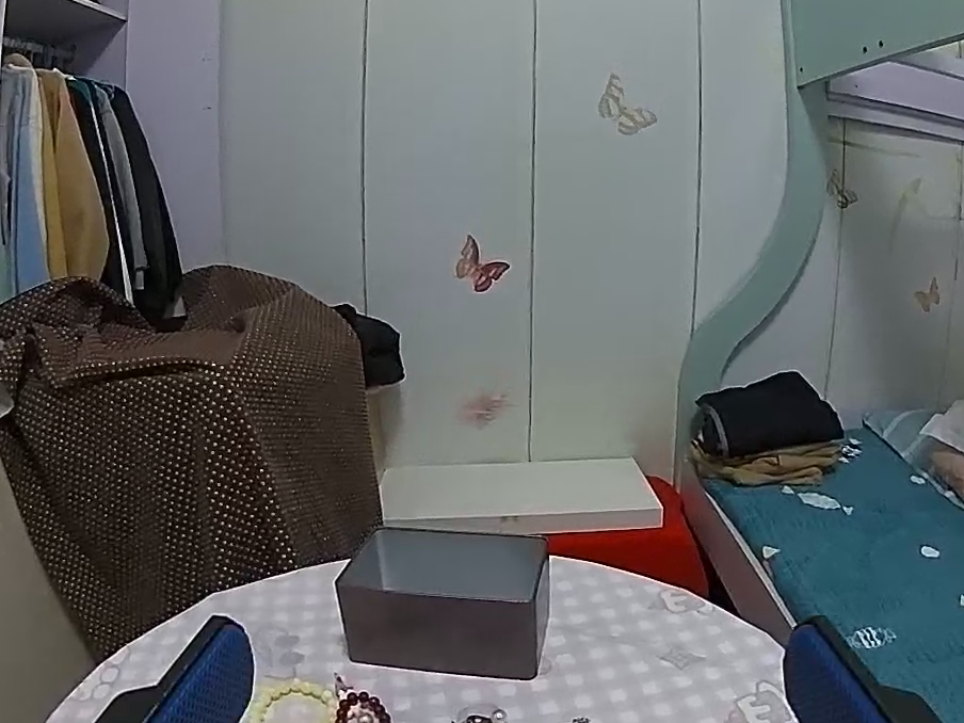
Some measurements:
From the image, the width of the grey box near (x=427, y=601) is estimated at 147 millimetres.
